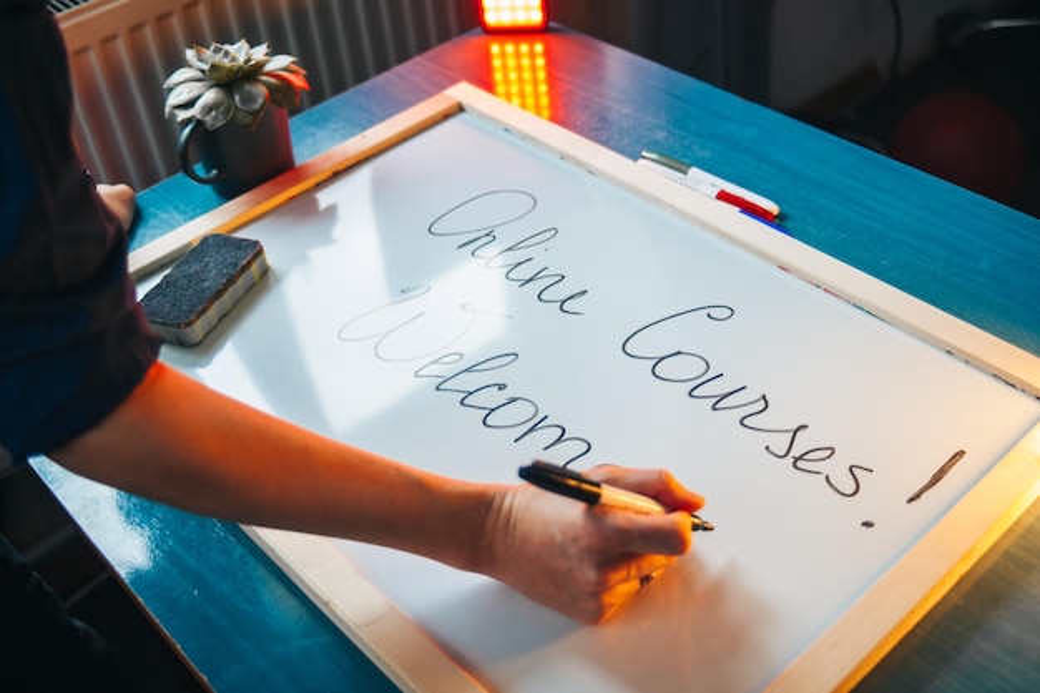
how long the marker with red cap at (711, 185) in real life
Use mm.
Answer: around 122 millimeters
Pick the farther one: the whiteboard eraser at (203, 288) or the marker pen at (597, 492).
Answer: the whiteboard eraser
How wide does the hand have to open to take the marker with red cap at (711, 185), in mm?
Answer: around 17 millimeters
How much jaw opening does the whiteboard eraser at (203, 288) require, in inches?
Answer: around 2.1 inches
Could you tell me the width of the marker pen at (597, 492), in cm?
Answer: around 1.4 centimeters
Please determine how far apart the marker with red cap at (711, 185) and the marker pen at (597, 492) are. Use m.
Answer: around 0.407 meters
